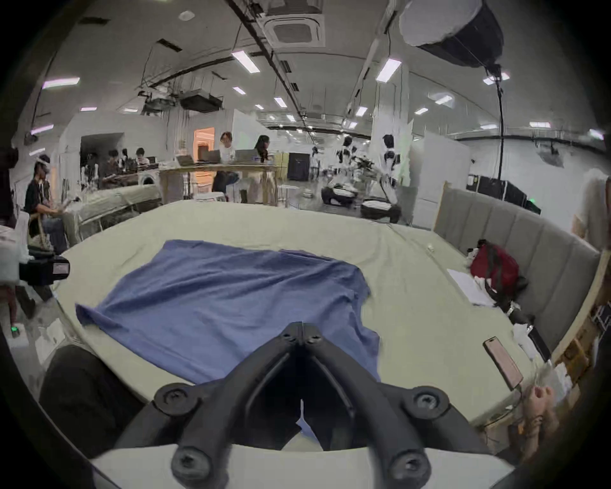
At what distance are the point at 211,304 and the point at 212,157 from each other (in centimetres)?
240.8

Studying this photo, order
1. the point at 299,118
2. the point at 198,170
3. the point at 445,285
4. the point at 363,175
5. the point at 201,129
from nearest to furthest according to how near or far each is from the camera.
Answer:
the point at 445,285 → the point at 198,170 → the point at 363,175 → the point at 201,129 → the point at 299,118

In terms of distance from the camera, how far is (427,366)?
239 mm

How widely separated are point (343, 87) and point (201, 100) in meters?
5.650

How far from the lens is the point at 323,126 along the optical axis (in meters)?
7.502

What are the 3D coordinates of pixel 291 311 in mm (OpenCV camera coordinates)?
(-29, 136, 351)

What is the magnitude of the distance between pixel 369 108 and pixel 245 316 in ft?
25.812

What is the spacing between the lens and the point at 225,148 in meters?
2.506

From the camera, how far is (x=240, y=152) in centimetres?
208.5

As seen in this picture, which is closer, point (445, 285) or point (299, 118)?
point (445, 285)

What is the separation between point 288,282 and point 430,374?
0.368 metres

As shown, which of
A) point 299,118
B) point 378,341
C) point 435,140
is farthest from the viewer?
point 299,118

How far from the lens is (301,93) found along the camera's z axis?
6.582 meters

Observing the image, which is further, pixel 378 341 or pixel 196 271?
pixel 196 271

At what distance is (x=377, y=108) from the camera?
4.428m

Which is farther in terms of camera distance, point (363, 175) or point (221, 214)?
point (363, 175)

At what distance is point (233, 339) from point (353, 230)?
0.772 metres

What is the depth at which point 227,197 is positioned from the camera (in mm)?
2640

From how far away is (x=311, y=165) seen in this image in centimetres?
774.9

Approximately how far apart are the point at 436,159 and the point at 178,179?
4.245 meters

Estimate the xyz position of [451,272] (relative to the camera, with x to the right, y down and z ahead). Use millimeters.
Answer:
(576, 108, 562)

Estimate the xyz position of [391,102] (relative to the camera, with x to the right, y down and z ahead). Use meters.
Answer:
(2.746, -4.536, 4.203)

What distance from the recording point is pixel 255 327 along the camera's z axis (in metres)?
0.304
